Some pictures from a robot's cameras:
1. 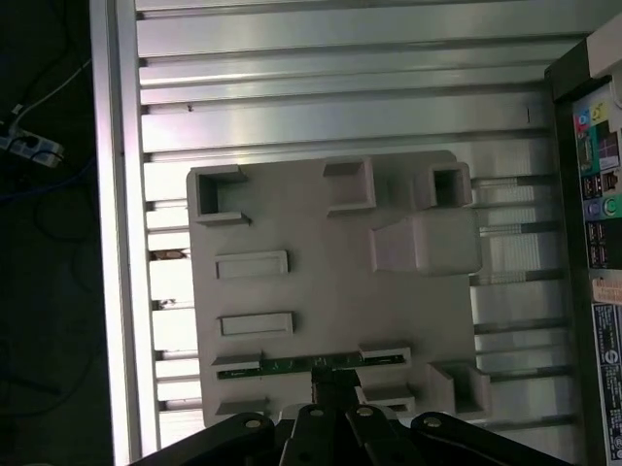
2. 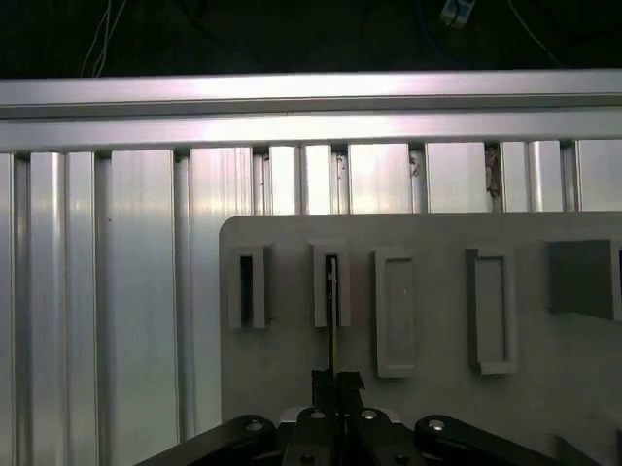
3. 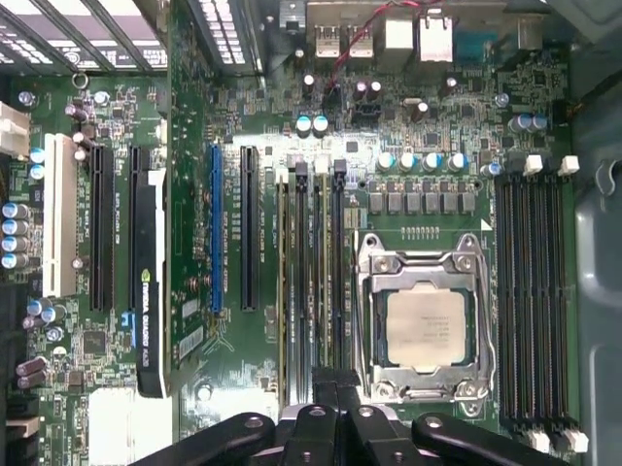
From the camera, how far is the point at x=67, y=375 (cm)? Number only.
21.0
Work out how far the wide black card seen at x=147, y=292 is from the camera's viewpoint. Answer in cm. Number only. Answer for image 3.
14.5
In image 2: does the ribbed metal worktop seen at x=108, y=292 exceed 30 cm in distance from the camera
no
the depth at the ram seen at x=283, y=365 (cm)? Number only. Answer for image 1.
28.8
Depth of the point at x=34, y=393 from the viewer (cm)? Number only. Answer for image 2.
18.7
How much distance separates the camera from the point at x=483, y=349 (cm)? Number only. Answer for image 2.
17.7
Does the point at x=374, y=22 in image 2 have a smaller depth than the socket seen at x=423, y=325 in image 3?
no
